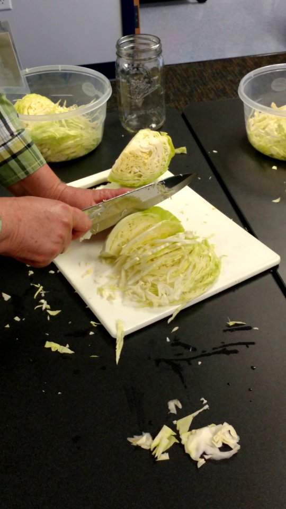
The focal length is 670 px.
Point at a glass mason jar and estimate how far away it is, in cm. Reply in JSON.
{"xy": [140, 81], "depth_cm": 129.8}
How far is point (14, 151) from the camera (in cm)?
105.3
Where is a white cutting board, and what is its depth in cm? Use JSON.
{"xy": [194, 221], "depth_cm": 110.5}
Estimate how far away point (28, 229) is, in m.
0.933
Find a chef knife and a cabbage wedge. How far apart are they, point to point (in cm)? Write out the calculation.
Chef knife: pixel (135, 201), depth ≈ 106.5 cm
Cabbage wedge: pixel (159, 262), depth ≈ 99.8 cm
Gap across the image ≈ 10.4 cm
Depth gap = 106.5 - 99.8 = 6.7 cm
Total distance = sqrt(gap across the image^2 + depth gap^2) = sqrt(10.4^2 + 6.7^2) = 12.4 cm
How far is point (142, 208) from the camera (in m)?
1.084
